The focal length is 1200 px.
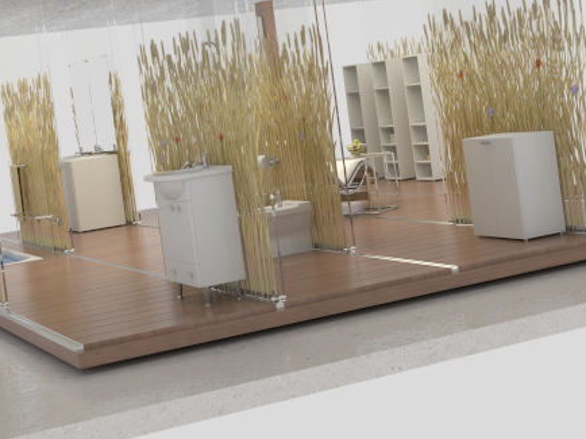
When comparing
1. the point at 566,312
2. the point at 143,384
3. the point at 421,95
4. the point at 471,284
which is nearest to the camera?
the point at 143,384

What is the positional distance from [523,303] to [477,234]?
1795 mm

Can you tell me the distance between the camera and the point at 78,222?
13.1 meters

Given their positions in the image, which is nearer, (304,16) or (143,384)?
(143,384)

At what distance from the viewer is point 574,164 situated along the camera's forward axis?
840 centimetres

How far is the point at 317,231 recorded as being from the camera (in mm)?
9248

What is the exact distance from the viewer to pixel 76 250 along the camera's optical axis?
37.4 ft

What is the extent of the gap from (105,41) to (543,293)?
7.08 m

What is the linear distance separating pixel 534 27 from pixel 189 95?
8.34ft

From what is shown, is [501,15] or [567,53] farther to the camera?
[501,15]

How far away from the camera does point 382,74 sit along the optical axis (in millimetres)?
14774

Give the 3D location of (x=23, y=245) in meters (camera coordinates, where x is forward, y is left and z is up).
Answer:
(12.55, 2.84, -0.27)

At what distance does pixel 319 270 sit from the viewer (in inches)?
326

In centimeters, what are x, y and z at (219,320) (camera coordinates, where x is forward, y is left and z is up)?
(702, 43, -59)

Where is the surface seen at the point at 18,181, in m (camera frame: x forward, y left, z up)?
(12.02, 2.79, 0.38)

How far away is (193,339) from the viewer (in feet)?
22.6

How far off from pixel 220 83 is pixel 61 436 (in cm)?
260

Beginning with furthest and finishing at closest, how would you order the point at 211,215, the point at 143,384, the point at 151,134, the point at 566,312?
the point at 151,134, the point at 211,215, the point at 566,312, the point at 143,384

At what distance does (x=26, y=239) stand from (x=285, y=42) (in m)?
4.51

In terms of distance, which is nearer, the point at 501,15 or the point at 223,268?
the point at 223,268

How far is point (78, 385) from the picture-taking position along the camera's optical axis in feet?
21.1

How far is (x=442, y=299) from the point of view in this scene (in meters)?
7.61

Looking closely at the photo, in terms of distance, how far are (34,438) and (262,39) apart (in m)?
4.78
